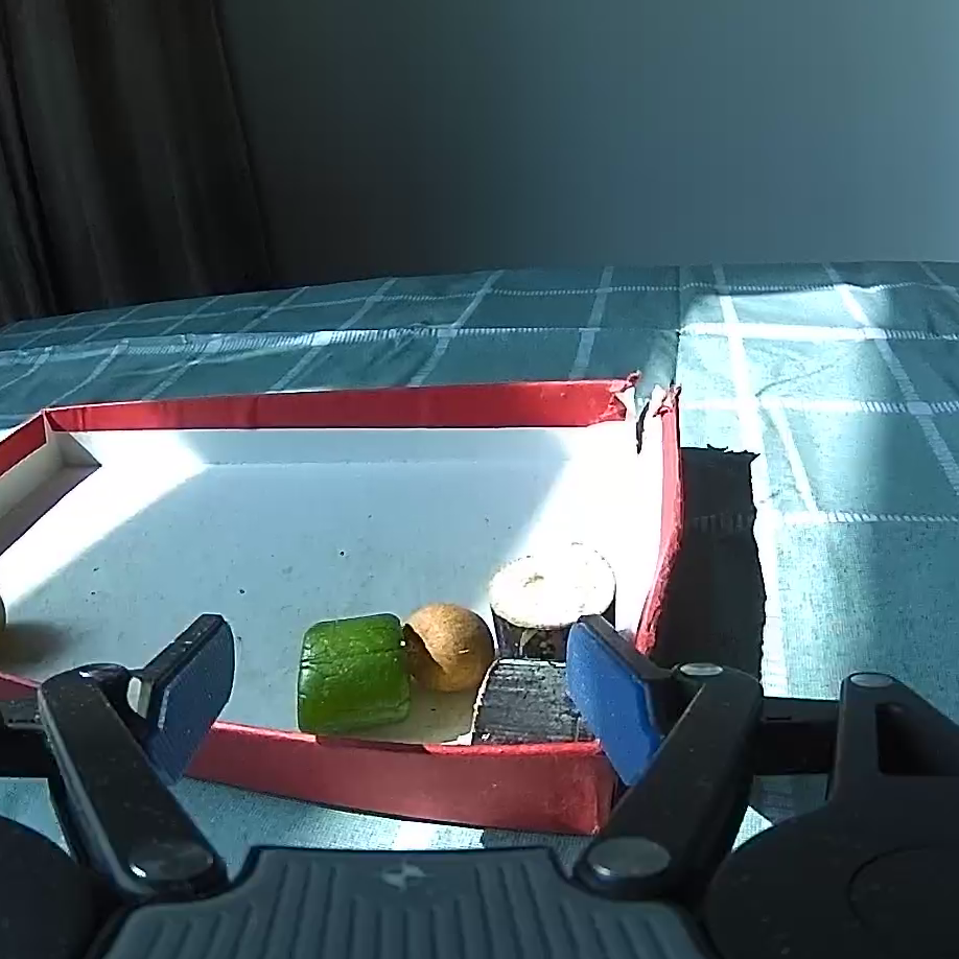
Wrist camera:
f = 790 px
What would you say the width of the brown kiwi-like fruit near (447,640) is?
0.024 m.

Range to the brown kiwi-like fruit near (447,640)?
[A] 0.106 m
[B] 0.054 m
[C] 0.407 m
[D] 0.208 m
D

